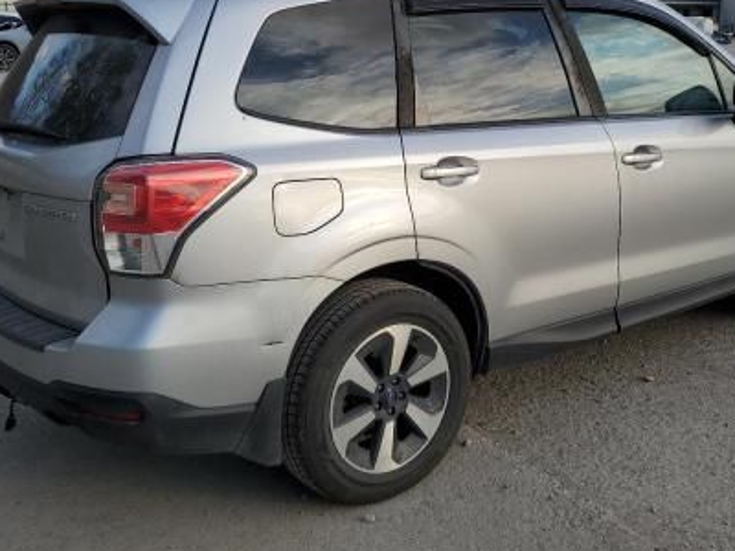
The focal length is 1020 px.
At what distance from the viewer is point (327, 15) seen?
3473 mm

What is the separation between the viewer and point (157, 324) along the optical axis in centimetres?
308

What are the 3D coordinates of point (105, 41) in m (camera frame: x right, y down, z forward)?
(-0.89, -0.80, 3.45)

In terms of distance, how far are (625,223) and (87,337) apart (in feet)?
7.27

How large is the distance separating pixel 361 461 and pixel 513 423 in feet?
3.13

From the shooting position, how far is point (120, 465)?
4.00 m

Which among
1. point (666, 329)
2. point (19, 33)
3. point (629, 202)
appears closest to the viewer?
point (629, 202)

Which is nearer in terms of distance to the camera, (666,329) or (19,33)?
(666,329)

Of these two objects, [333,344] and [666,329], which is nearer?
[333,344]

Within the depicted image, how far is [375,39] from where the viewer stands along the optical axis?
11.8 ft

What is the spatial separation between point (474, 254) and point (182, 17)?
131 cm

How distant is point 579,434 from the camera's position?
416 cm

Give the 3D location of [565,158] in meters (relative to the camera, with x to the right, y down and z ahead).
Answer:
(0.77, -0.46, 3.92)

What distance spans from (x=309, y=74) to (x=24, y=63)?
128cm

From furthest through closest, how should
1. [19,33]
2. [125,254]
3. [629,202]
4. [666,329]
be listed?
[19,33] > [666,329] > [629,202] > [125,254]

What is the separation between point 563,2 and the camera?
4130 mm

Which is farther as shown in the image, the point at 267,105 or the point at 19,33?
the point at 19,33

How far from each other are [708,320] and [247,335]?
323 cm

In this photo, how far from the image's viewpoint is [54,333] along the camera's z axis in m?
3.33

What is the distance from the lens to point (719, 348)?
5090 mm

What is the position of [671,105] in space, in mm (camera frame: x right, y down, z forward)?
(1366, -763, 4482)

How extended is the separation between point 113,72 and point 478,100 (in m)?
1.33

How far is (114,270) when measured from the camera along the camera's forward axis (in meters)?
3.12
